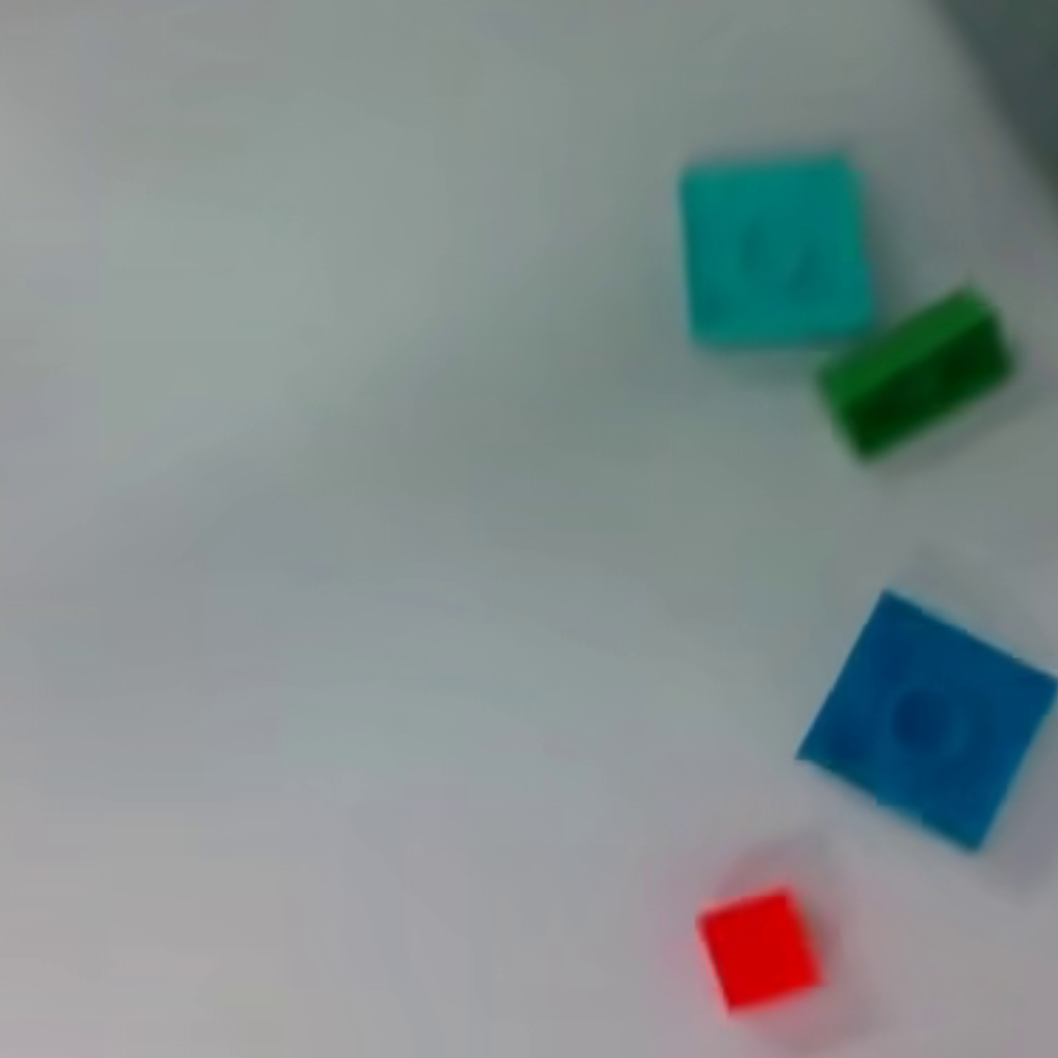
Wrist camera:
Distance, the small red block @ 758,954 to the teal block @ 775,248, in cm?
They're about 12.0 cm apart.
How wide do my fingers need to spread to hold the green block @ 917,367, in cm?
It measures about 1.8 cm.
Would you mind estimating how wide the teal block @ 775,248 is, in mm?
That'd be about 32 mm.
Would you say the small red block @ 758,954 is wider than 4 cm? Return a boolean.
false
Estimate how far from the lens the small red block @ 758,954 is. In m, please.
Close to 0.277 m.
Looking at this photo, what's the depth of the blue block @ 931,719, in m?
It's about 0.281 m away.
